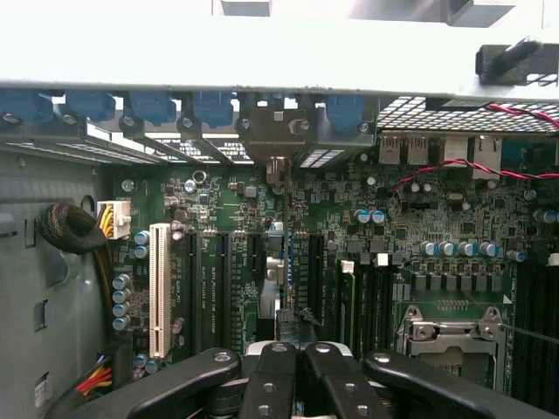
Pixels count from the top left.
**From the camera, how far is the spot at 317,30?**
~77 millimeters

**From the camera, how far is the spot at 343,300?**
~220 millimeters

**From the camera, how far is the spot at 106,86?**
~80 millimeters

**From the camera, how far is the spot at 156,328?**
~219 millimeters

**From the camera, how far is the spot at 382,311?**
~232 millimeters

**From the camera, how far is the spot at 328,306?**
~232 millimeters

